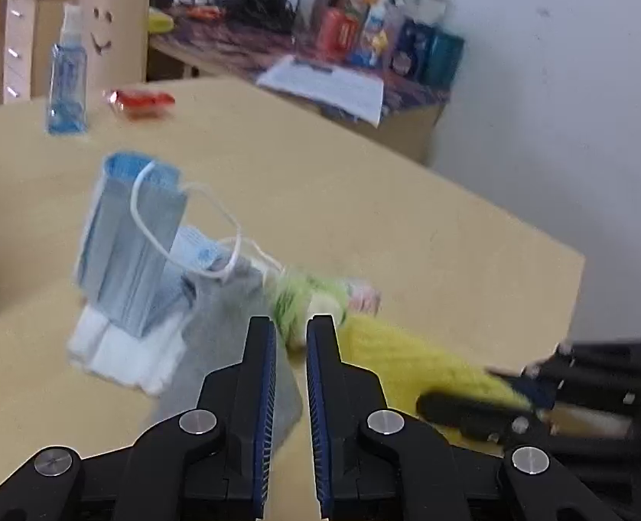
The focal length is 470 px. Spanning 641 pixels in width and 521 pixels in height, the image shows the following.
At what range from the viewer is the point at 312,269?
348 millimetres

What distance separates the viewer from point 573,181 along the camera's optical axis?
1032 mm

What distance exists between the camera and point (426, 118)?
1114 mm

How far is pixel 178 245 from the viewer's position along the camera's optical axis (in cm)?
28.7

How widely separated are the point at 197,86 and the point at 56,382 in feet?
1.77

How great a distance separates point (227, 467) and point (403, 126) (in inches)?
40.46

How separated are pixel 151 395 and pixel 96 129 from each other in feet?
1.11

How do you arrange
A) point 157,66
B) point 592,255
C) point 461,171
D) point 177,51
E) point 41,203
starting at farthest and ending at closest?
point 461,171
point 592,255
point 157,66
point 177,51
point 41,203

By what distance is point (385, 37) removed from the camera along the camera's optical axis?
106.0cm

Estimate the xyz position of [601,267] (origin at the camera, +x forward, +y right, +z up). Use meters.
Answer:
(1.054, 0.719, -0.036)

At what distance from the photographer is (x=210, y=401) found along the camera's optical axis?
0.308 feet

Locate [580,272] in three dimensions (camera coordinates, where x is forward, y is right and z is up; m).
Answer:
(0.470, 0.291, -0.020)

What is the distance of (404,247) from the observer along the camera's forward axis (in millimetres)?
412

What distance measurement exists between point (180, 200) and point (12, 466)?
0.484ft

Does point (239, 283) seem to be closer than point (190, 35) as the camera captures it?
Yes

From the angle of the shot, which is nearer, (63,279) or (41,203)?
(63,279)

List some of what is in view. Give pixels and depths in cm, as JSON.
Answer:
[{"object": "grey cloth", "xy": [216, 325], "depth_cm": 22.9}]

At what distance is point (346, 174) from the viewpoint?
0.51 m
